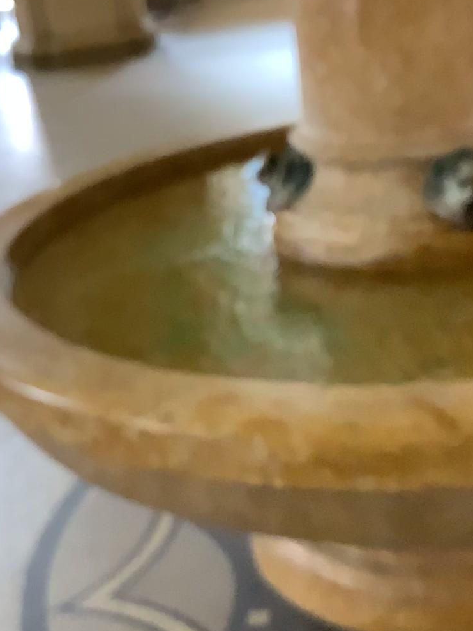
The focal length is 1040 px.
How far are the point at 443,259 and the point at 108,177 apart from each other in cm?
109

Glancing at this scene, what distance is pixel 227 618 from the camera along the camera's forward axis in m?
2.24

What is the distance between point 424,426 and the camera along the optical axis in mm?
1312

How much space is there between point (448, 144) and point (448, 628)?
956 millimetres

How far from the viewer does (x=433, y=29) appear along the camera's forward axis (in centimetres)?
185

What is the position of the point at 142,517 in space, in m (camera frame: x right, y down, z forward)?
(-0.24, 0.52, 2.67)

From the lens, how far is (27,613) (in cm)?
234

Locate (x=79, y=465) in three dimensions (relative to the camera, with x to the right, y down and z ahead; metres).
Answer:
(-0.24, 0.23, 1.58)

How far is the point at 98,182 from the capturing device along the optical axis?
8.80 ft

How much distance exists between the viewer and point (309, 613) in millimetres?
2195

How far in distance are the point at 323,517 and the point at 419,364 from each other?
43 cm

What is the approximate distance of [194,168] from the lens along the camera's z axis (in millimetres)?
2888

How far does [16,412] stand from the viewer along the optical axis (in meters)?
1.60

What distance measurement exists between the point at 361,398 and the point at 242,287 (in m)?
0.95

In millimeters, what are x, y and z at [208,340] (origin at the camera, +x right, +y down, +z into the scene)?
(-57, 52, 2130)

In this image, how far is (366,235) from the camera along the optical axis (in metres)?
1.95
